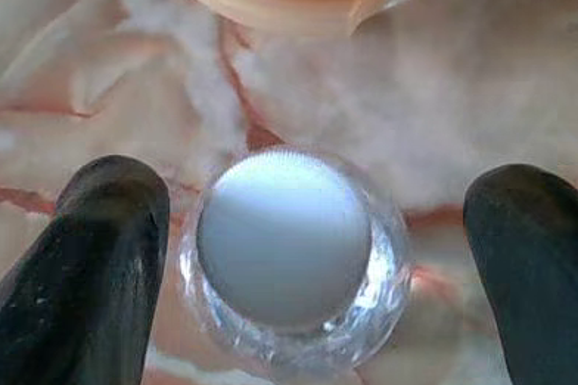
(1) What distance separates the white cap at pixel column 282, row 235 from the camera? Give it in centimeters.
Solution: 10.3 cm
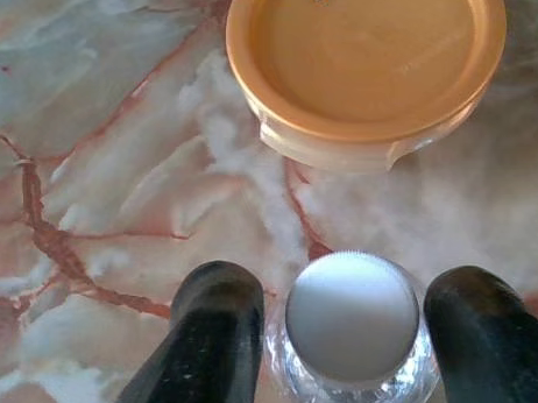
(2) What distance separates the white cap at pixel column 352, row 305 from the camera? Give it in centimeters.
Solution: 10.1 cm
